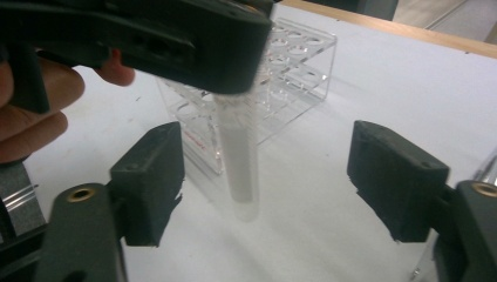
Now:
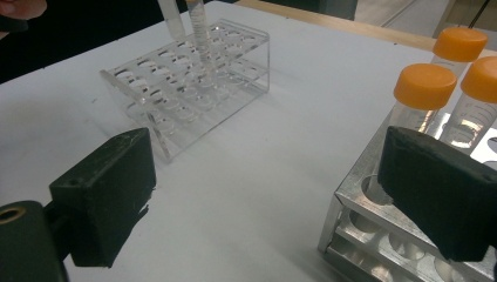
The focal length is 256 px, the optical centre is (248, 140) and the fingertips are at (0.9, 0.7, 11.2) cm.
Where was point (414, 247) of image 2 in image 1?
out of view
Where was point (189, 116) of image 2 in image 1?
[244, 124]
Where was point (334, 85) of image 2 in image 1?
[399, 96]
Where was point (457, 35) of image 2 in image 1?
out of view
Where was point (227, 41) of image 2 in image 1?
[289, 43]
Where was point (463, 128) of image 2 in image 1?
out of view
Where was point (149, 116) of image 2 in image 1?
[201, 121]
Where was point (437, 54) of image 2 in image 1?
out of view
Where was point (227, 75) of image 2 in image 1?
[283, 81]
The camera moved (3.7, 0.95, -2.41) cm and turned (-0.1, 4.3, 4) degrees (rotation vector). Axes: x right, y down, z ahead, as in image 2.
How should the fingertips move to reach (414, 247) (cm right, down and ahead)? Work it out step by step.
Same point in image 1: out of view, so can't triangulate
Depth by eye ≈ 13.0 cm
Right of the camera = (x - centre x) · depth / focal length = (414 - 248) · 13.0 / 256 = 8.4 cm
Down from the camera = (y - centre y) · depth / focal length = (247 - 140) · 13.0 / 256 = 5.4 cm
From the fingertips = (right, down, depth) - fingertips = (8.4, 5.4, 13.0) - (0.9, 0.7, 11.2) = (7.5, 4.7, 1.8) cm
Between the fingers? no
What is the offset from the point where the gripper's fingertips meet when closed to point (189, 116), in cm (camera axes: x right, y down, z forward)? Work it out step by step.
Same point in image 1: (244, 124)
Lens distortion: small
With the camera's turn undone = (244, 124) rotated by (0.1, -4.3, -4) degrees = (224, 124)
Shift in x = 224 - 189 = 35 px
Pixels from centre = 224 - 248 = -24 px
Depth = (focal length · move right - pixels from centre · move ahead) / shift = (256 · 3.7 - (-24) · (-2.41)) / 35 = (947.2 - 57.84) / 35 = 889.36 / 35 = 25.4 cm
Right of the camera = (x - centre x) · depth / focal length = (189 - 248) · 25.4 / 256 = -5.9 cm
Down from the camera = (y - centre y) · depth / focal length = (116 - 140) · 25.4 / 256 = -2.4 cm
From the fingertips = (right, down, depth) - fingertips = (-5.9, -2.4, 25.4) - (0.9, 0.7, 11.2) = (-6.8, -3.1, 14.2) cm
Between the fingers? no
